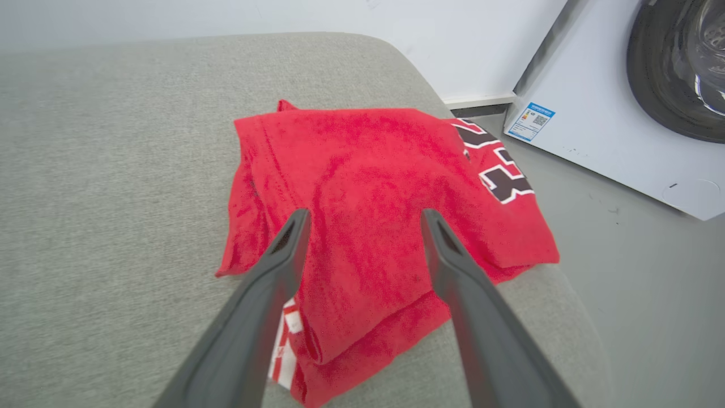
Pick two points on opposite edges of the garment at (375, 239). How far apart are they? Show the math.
Real size ~ 15.7 cm
Opposite edges: (296, 107), (431, 332)
Size in pixels = sqrt((431 - 296)**2 + (332 - 107)**2) = 262 px
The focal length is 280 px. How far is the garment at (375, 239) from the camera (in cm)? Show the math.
Distance from the camera = focal length * real size / size in pixels = 280 * 15.7 / 262 = 16.8 cm
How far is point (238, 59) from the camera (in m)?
0.301
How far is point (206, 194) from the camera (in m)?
0.192
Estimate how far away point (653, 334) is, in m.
0.598
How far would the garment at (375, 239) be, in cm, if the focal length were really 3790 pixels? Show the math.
Distance from the camera = focal length * real size / size in pixels = 3790 * 15.7 / 262 = 227.1 cm
